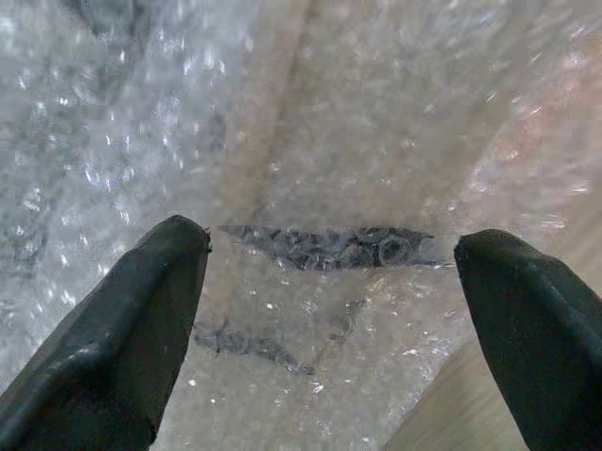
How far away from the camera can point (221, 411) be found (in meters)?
0.168

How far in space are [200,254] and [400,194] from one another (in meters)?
0.061

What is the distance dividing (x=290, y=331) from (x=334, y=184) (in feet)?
0.206

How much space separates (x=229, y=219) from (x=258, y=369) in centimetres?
7.1

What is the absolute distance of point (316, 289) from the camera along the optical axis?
0.134m

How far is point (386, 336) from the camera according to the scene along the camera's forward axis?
5.73 inches

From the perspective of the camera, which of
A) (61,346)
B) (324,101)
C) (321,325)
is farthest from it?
(321,325)

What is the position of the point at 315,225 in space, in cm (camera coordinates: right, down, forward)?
(0.5, 0.2, 12.2)

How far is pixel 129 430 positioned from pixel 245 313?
0.265 feet

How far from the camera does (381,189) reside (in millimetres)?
115

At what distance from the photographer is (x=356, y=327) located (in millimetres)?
142

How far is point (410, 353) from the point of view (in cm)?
15.0

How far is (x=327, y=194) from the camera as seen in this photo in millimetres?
116

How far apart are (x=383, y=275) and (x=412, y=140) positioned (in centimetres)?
4.8

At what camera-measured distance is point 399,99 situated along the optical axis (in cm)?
9.8

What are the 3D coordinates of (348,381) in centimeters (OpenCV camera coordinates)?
(2.0, 6.6, 15.5)

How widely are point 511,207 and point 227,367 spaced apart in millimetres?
122

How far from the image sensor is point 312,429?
0.559ft

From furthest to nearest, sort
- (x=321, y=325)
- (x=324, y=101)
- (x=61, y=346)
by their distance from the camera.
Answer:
(x=321, y=325) → (x=324, y=101) → (x=61, y=346)

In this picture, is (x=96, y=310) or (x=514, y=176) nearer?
(x=96, y=310)

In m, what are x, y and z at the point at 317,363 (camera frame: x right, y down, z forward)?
(0.007, 0.057, 0.151)

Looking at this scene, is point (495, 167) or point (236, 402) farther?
point (236, 402)
